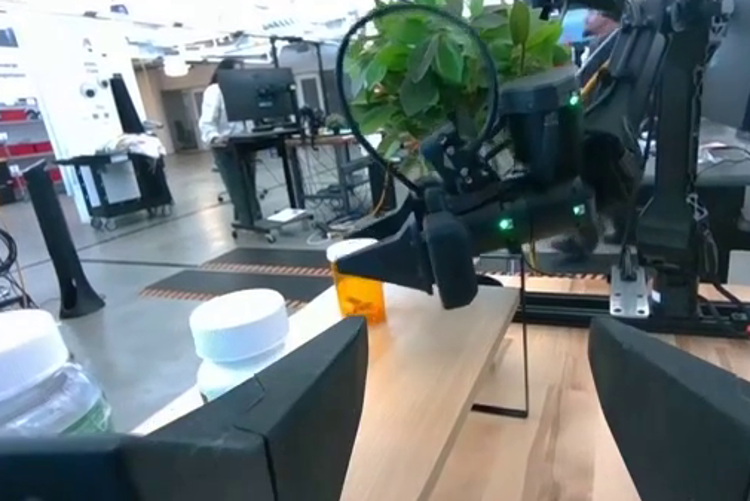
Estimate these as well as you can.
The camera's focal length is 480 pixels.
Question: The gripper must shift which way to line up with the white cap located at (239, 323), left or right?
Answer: left

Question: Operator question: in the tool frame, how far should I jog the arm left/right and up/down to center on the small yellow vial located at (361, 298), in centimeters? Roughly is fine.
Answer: left by 8, then down by 13

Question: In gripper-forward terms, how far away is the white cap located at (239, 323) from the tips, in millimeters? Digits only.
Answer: 97

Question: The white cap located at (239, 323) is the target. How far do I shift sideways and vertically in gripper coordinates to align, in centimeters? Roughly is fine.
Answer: left by 10, then down by 5

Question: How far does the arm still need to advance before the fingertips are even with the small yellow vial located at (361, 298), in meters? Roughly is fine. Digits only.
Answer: 0.29

